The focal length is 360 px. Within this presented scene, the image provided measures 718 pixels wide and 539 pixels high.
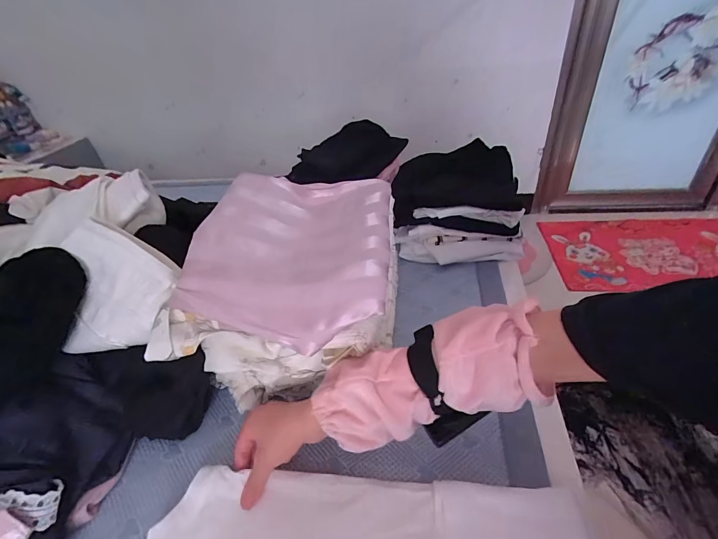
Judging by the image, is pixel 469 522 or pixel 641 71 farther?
pixel 641 71

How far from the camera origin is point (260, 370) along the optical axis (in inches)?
15.48

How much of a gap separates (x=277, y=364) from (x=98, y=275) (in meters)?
0.261

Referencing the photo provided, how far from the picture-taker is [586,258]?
4.539 feet

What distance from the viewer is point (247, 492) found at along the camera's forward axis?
1.232 feet

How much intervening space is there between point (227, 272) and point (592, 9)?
2.341m

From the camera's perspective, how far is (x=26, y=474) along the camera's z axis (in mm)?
349

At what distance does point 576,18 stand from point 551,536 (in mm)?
2323

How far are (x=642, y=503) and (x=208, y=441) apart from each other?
0.517m

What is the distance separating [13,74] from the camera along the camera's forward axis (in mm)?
1499

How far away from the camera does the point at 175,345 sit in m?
0.388

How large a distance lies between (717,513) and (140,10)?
1.521m

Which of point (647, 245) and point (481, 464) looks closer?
point (481, 464)

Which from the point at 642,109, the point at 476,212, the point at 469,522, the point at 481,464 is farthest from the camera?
the point at 642,109

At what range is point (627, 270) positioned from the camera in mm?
1283

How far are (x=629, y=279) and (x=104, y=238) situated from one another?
4.916 ft

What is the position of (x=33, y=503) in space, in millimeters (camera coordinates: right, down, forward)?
(-302, 217, 331)

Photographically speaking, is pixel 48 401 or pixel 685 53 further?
pixel 685 53

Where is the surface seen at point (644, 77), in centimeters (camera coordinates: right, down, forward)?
(124.0, -83.3, 154.8)

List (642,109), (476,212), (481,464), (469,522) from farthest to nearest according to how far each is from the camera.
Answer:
(642,109) > (476,212) > (481,464) > (469,522)

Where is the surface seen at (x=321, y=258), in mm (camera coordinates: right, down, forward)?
(-42, -12, 398)

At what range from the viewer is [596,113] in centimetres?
164.9

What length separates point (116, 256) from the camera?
17.63 inches
